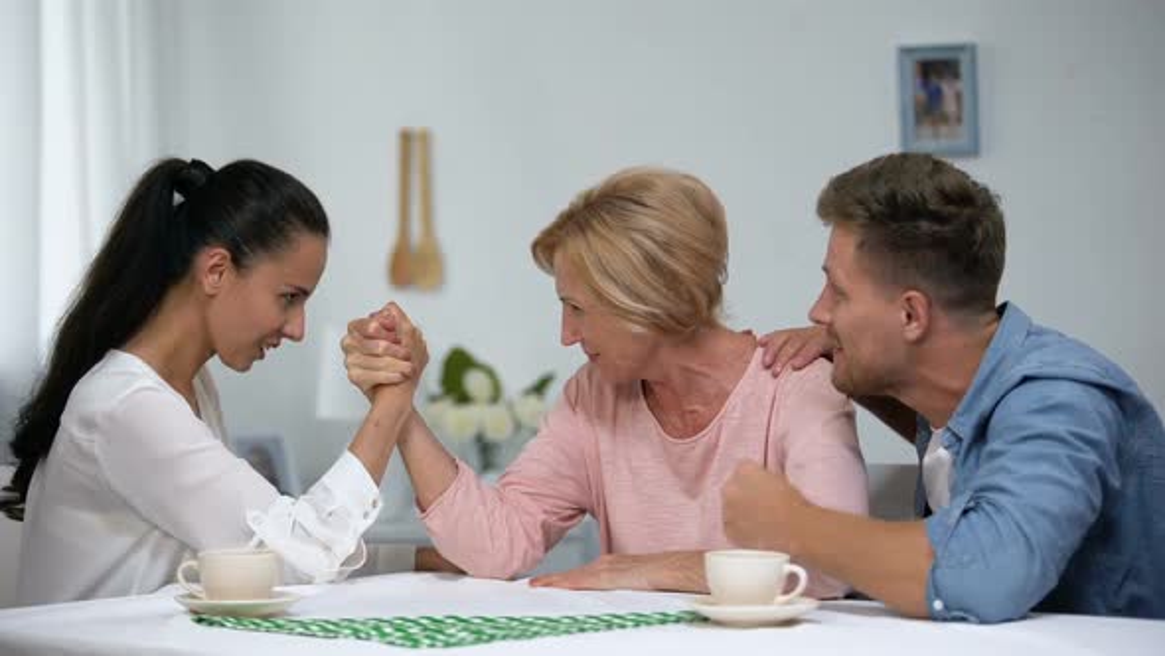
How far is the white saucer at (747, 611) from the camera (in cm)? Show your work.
Edge pixels: (691, 606), (817, 606)
Actual size ≈ 13.2 cm
Apparent size = 817 - 691 = 126 px
Focal length ≈ 2760 px
Depth = focal length × actual size / apparent size = 2760 × 13.2 / 126 = 289.1 cm
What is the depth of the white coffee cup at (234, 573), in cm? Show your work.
Edge pixels: (176, 573), (280, 573)
Actual size ≈ 11.4 cm
Apparent size = 280 - 176 = 104 px
Depth = focal length × actual size / apparent size = 2760 × 11.4 / 104 = 302.5 cm
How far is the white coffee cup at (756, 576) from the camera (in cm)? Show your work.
Edge pixels: (705, 576), (808, 576)
Actual size ≈ 10.8 cm
Apparent size = 808 - 705 = 103 px
Depth = focal length × actual size / apparent size = 2760 × 10.8 / 103 = 289.4 cm
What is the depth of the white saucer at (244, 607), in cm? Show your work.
Edge pixels: (176, 601), (298, 598)
Actual size ≈ 13.3 cm
Apparent size = √((298 - 176)² + (601 - 598)²) = 122 px
Depth = focal length × actual size / apparent size = 2760 × 13.3 / 122 = 300.9 cm
